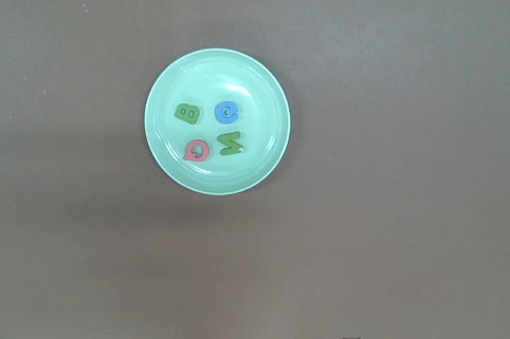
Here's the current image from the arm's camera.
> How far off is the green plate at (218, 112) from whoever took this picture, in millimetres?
572 millimetres.
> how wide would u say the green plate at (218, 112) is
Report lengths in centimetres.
It measures about 19.6 centimetres.
